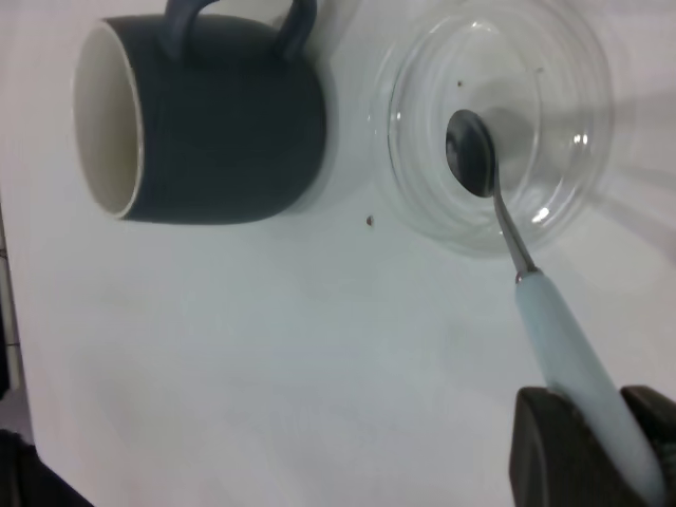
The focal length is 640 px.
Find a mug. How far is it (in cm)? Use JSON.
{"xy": [201, 110], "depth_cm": 24.4}
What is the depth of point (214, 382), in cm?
40.7
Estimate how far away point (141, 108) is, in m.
0.23
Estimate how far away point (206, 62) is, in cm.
24.8
